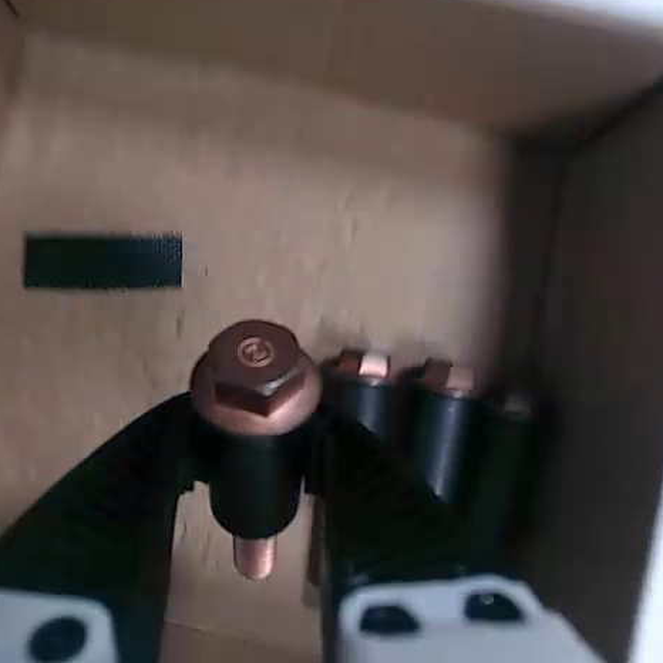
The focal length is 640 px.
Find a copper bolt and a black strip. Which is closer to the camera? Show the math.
Copper bolt: at (255, 555), depth ~ 14.1 cm
Black strip: at (61, 261), depth ~ 21.5 cm
Compare the depths: 14.1 < 21.5
Closer: copper bolt
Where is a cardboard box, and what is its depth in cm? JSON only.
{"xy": [413, 168], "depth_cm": 22.4}
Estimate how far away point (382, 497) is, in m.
0.104
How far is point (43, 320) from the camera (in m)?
0.214
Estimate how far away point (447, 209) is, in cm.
22.2
